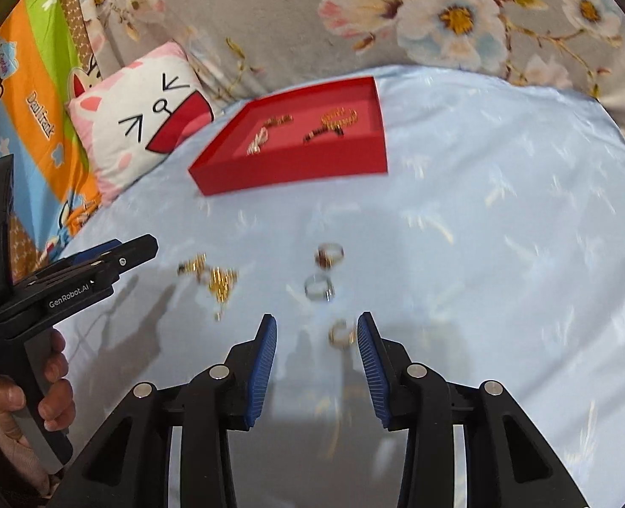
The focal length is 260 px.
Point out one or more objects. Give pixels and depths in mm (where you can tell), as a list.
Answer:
- silver ring (319, 288)
- colourful cartoon sheet (26, 99)
- red tray (298, 171): 281 mm
- cat-face cushion (141, 116): 440 mm
- dark red stone (330, 255): 211 mm
- small gold ring (342, 334)

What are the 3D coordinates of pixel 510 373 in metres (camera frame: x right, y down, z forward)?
(0.119, 0.072, 0.112)

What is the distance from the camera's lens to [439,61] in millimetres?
374

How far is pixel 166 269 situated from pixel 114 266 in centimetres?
13.1

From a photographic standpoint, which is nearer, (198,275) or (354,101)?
(198,275)

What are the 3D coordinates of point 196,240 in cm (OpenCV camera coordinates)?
(-12.9, -1.5, 27.4)

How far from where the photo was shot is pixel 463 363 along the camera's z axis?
0.420 ft

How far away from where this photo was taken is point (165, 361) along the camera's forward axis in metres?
0.18

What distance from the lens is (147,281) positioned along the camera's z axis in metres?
0.25

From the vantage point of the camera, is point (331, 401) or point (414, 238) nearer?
point (331, 401)

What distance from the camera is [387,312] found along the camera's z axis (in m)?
0.17

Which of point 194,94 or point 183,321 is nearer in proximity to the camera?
point 183,321

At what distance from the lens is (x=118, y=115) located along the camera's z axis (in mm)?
413

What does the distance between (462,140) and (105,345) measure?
1.593 feet

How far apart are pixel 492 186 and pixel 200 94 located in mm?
633

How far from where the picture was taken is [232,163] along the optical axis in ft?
0.93

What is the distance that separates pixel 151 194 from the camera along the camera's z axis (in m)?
0.41

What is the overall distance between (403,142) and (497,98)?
0.723 ft
